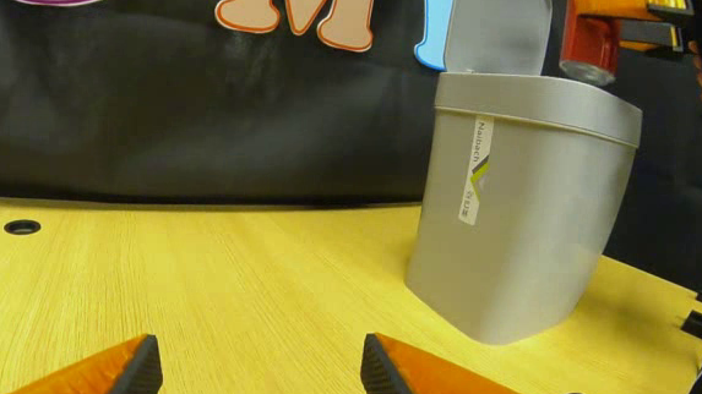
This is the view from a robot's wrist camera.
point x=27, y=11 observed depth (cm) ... 31.5
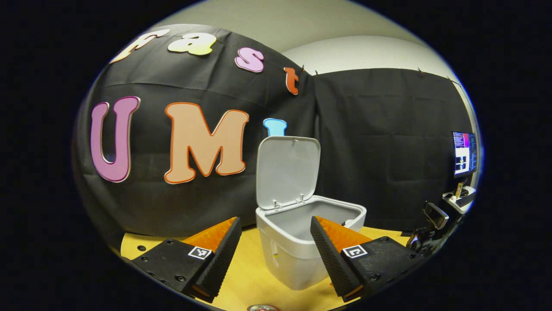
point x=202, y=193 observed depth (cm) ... 43.0
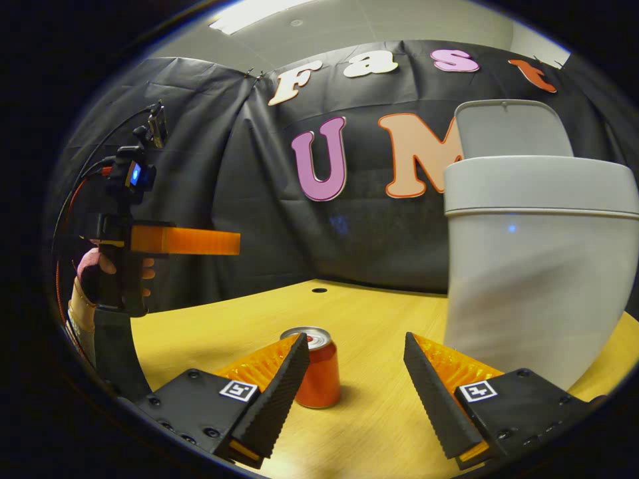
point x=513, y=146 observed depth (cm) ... 18.9
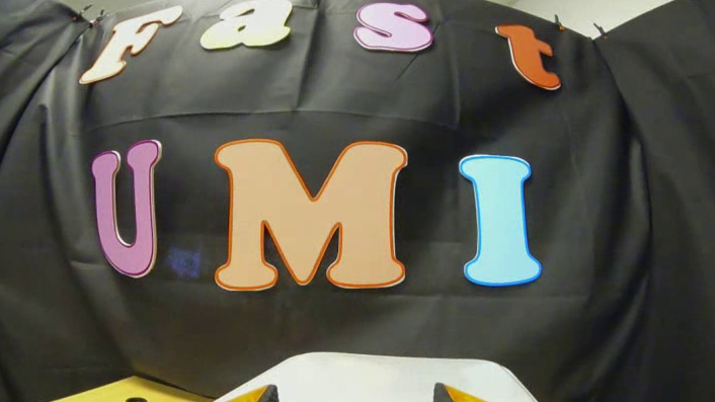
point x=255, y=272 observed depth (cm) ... 55.3
